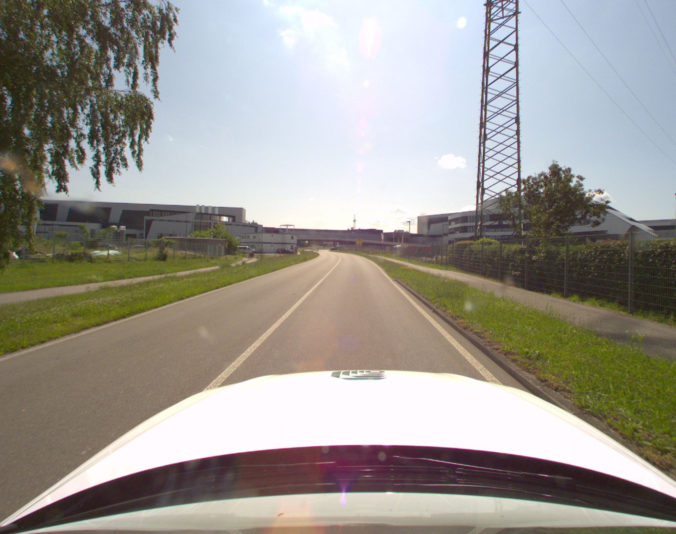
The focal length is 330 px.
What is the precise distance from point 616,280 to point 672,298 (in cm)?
175

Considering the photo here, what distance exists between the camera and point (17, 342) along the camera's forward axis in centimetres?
547

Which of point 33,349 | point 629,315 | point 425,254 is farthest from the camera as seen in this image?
point 425,254

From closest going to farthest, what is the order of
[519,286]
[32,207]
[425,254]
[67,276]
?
1. [32,207]
2. [519,286]
3. [67,276]
4. [425,254]

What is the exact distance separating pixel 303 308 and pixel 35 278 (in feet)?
59.6

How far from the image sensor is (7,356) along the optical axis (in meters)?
5.01

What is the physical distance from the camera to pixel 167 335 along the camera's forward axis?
6.11 metres

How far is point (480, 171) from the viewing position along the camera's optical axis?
1110 inches

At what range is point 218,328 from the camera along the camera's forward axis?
657 cm

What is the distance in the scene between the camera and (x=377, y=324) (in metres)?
6.65

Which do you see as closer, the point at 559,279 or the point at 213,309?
the point at 213,309

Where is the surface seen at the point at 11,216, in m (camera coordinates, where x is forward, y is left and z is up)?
(8.94, 8.48, 1.33)

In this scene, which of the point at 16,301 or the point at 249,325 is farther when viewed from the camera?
the point at 16,301

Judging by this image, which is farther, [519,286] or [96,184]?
[519,286]

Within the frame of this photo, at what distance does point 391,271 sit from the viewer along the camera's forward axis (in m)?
19.6

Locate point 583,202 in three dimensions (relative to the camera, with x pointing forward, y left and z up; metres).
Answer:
(13.64, -10.70, 2.77)

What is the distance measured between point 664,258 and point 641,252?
2.02 feet

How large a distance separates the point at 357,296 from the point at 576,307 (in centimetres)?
591

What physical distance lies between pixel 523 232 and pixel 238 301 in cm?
1255

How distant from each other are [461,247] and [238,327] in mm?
19097

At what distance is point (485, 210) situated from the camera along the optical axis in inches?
1199

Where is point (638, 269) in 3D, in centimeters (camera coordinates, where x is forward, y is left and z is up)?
(798, -763, -5)

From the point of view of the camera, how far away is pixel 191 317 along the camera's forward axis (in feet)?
24.9
